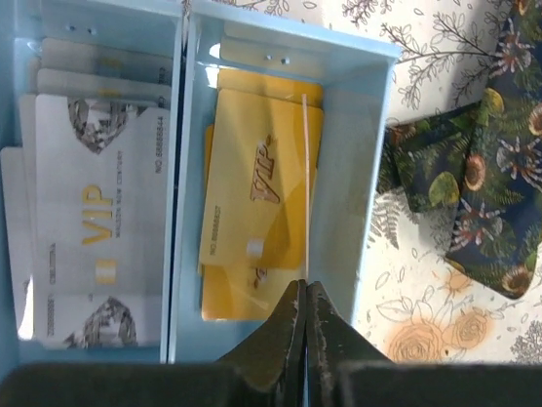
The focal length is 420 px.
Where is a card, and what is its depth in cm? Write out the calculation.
Location: (102, 137)
Edge pixels: (100, 345), (104, 100)
Size in the image = √((104 − 100)² + (345 − 100)²) = 245 px
Actual size ≈ 11.2 cm
Depth = focal length × actual size / size in the image = 420 × 11.2 / 245 = 19.2 cm
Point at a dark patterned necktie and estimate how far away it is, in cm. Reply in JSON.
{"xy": [504, 160], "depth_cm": 22.9}
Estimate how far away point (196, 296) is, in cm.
21.7
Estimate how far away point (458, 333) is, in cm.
28.0
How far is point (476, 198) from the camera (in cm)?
22.1
